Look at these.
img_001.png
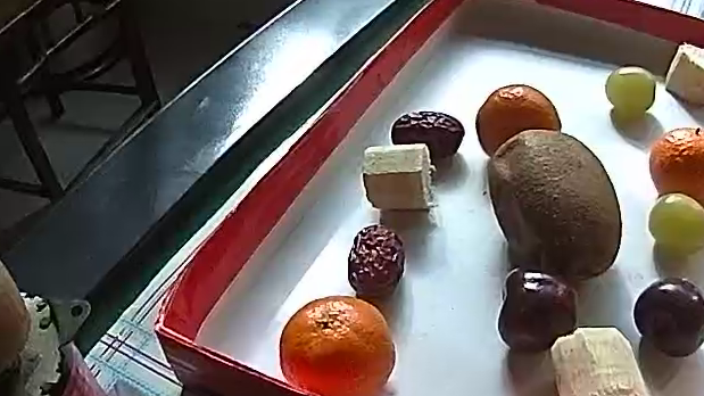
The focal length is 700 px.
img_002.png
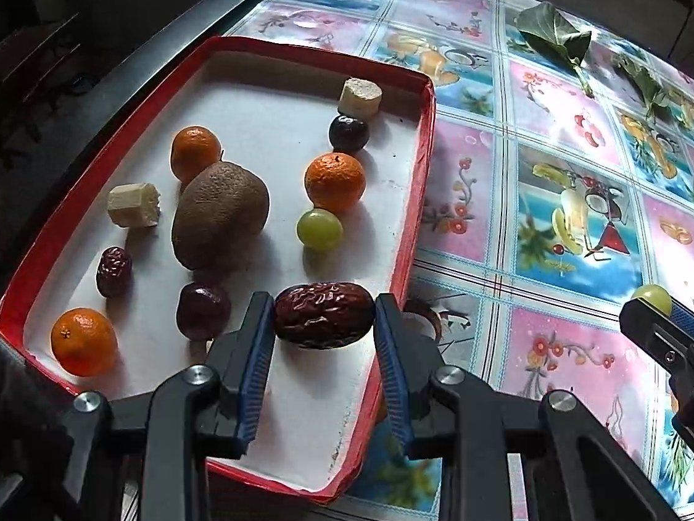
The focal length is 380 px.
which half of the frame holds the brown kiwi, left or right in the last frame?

left

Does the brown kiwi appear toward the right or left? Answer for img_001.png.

right

